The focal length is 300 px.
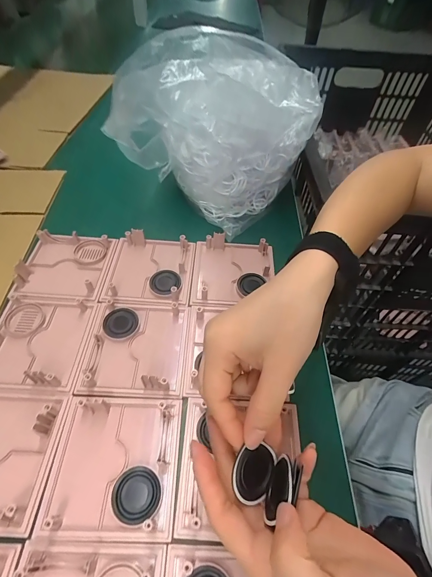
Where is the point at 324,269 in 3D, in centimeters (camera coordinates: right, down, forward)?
(7.9, -1.4, 21.6)

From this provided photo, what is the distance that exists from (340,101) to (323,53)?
149mm

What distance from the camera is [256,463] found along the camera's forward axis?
0.666ft

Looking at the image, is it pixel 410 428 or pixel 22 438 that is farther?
pixel 410 428

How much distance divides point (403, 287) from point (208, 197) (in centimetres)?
35.2

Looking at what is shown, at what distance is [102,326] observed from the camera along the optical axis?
32.9 centimetres

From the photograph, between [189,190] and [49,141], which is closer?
[189,190]

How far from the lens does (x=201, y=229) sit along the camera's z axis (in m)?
0.476

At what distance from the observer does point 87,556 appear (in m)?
0.223

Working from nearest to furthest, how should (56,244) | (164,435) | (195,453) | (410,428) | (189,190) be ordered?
(195,453)
(164,435)
(410,428)
(56,244)
(189,190)

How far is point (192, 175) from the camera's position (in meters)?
0.424

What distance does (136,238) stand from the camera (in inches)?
15.95

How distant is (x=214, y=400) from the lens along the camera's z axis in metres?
0.198

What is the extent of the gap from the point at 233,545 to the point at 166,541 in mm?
95

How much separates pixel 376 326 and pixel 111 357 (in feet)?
1.691

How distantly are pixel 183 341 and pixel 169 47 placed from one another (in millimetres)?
348

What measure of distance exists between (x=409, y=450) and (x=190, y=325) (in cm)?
28.0

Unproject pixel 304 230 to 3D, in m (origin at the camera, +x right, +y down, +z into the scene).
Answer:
(0.141, -0.092, 0.469)

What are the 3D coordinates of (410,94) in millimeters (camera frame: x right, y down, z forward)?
(544, -542, 825)

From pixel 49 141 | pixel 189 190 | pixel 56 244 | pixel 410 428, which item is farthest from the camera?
pixel 49 141

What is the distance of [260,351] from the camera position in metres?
0.192

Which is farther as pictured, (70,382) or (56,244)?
(56,244)

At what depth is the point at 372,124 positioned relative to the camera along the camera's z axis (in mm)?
889
